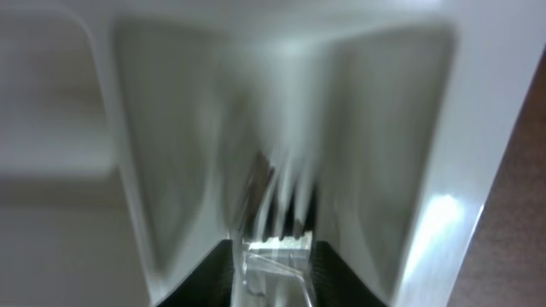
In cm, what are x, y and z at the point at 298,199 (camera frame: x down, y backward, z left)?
(2.1, -12.6, -1.3)

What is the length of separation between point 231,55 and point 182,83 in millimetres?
24

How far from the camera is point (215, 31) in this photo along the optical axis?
105mm

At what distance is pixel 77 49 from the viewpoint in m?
0.11

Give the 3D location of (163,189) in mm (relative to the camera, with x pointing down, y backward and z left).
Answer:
(18, -131, 51)

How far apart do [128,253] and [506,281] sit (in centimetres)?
20.0

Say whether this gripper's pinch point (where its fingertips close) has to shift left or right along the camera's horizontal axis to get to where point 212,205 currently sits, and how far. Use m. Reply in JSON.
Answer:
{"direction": "left", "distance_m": 0.027}

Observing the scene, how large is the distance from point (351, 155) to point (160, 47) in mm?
91

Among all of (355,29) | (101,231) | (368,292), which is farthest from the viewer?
(101,231)

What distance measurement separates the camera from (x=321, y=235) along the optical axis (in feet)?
0.44

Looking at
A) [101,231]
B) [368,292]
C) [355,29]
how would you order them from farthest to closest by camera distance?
[101,231] → [355,29] → [368,292]

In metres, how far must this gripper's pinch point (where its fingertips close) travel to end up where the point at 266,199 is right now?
0.03

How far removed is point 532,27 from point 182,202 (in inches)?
6.14

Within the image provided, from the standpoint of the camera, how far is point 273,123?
0.377 feet

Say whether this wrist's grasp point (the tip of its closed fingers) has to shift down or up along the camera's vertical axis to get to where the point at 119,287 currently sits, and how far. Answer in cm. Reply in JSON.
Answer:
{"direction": "down", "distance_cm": 4.3}

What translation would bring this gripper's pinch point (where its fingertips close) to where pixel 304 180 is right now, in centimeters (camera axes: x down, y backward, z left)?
(-2.2, -2.9, -1.6)

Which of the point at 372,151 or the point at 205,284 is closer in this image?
the point at 205,284

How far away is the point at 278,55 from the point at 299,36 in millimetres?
10

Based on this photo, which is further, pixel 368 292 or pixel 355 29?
pixel 355 29

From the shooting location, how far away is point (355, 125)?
0.12m

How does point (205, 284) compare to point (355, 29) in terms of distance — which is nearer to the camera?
point (205, 284)

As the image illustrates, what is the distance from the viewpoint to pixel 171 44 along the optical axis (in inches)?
4.25

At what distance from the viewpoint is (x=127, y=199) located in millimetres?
134

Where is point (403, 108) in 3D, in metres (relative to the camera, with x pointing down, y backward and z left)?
(-0.018, -0.115, -0.056)

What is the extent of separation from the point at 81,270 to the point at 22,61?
0.11 meters

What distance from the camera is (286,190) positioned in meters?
0.12

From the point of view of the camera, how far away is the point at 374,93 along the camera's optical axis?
11.3 centimetres
